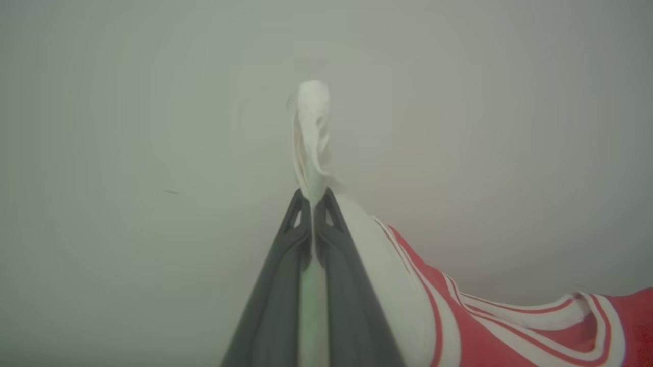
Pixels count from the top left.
In the actual world, the point at 496,127 is how far from the point at 415,88? Answer in m. Round it.

0.08

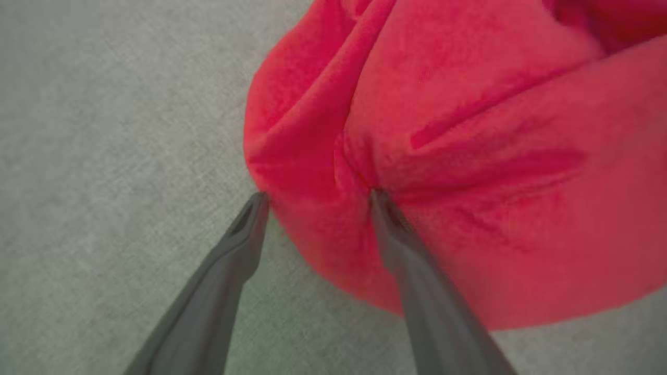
In the actual world, the point at 81,39 is how far from the point at 395,229? Answer in m. Round it.

0.18

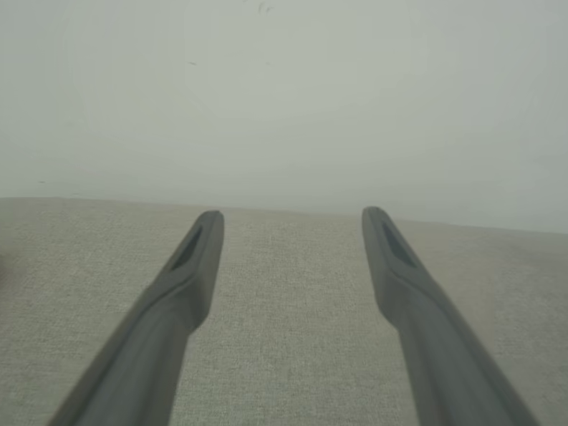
In the actual world, the point at 355,398 is how far from the point at 272,79? Answer in m. Round it.

0.47

